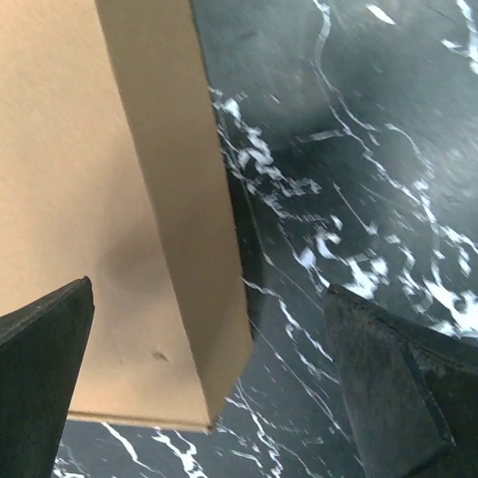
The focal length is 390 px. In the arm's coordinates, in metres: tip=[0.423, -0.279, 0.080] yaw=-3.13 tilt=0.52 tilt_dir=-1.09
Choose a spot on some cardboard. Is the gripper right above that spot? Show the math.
Cardboard: pixel (62, 159)
Where the gripper would land: (232, 243)
Offset right in the picture: about -0.051 m
Offset up in the picture: about 0.048 m
Picture right, in the arm's axes = (cos(yaw), sin(yaw)) = (cos(-3.13), sin(-3.13)) = (-1.000, -0.012)
Picture up, in the arm's axes = (-sin(yaw), cos(yaw)) = (0.012, -1.000)
Move = offset right * picture right + offset up * picture up = -0.051 * (-1.000, -0.012) + 0.048 * (0.012, -1.000) = (0.052, -0.047) m
New position = tip + move = (0.423, -0.279) + (0.052, -0.047) = (0.475, -0.326) m
Length of the move = sqrt(0.052^2 + (-0.047)^2) = 0.070 m
Lined up (within 0.02 m)? 0.070 >= 0.02, so no
